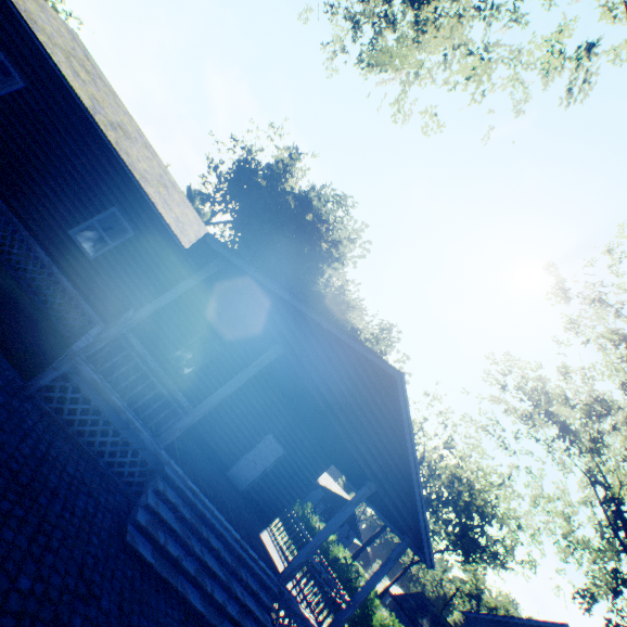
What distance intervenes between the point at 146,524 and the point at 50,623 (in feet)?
8.67

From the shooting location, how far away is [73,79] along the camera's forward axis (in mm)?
9512

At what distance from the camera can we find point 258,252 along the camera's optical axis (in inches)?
1867

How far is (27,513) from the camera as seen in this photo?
449 centimetres

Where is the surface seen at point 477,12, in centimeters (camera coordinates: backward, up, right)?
(-1017, 894, 485)

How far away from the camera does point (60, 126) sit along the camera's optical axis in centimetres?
1010

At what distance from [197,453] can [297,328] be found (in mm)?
5834

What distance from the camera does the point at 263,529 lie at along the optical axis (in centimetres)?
1244

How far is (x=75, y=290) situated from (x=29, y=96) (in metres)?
5.81

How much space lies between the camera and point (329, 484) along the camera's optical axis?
45878mm

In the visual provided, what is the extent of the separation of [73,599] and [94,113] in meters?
11.3

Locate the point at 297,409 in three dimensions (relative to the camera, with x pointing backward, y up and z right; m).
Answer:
(-13.42, -3.66, -0.64)

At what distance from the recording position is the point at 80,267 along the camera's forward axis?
10.7 meters

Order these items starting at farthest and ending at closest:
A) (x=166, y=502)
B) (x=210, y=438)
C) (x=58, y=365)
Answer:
(x=210, y=438) → (x=166, y=502) → (x=58, y=365)

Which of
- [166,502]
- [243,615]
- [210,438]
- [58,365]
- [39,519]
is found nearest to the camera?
[39,519]

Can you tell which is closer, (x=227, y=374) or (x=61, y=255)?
(x=61, y=255)

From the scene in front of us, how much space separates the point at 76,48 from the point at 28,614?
1679 cm

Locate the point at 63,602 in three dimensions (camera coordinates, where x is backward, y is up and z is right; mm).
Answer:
(-4106, -3402, -2956)

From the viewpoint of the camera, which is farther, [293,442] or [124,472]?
[293,442]

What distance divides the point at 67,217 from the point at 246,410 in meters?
8.94

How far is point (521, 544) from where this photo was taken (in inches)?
1782

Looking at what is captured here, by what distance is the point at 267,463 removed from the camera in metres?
14.1

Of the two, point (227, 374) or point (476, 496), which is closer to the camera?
point (227, 374)
